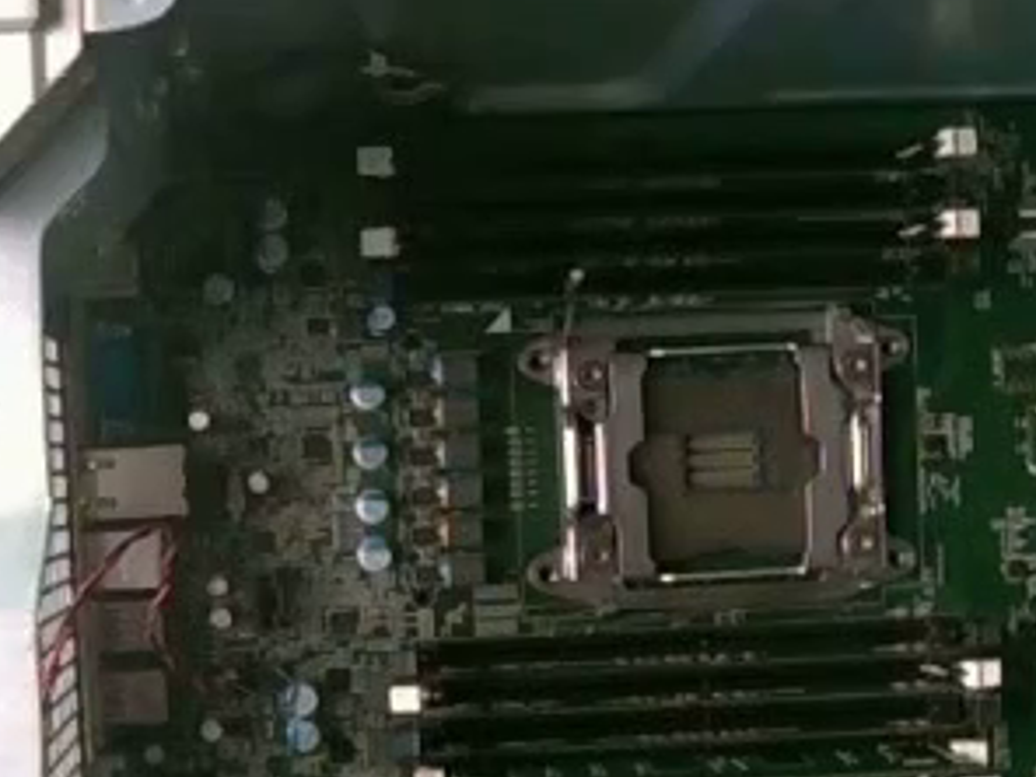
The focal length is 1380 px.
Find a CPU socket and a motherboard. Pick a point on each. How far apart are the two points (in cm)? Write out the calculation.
CPU socket: pixel (715, 435), depth: about 36.0 cm
Motherboard: pixel (663, 586), depth: about 35.9 cm
Difference across the image: about 4.2 cm
Depth difference = 36.0 - 35.9 = 0.1 cm
Straight-line distance = sqrt(difference across the image^2 + depth difference^2) = sqrt(4.2^2 + 0.1^2) = 4.2 cm
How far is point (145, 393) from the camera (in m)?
0.351
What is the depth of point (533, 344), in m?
0.360
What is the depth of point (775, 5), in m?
0.281
